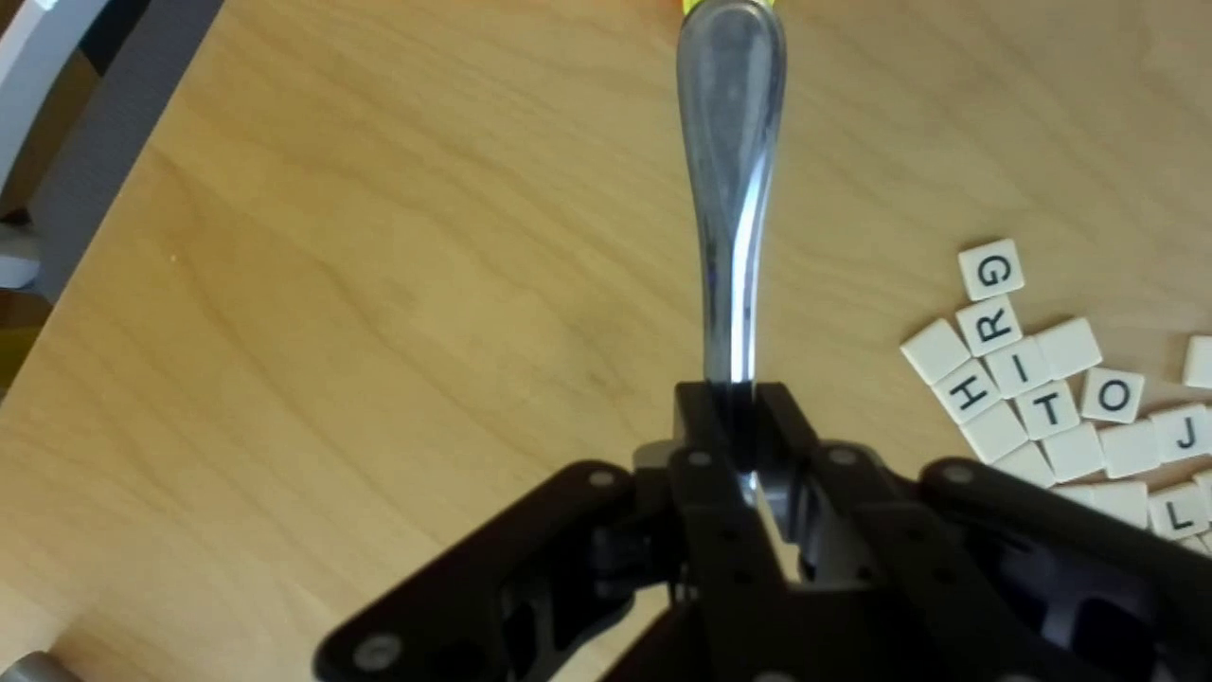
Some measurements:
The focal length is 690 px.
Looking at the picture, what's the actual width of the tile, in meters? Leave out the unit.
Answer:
0.020
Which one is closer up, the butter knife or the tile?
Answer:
butter knife
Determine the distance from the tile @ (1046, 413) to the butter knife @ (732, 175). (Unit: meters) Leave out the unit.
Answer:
0.181
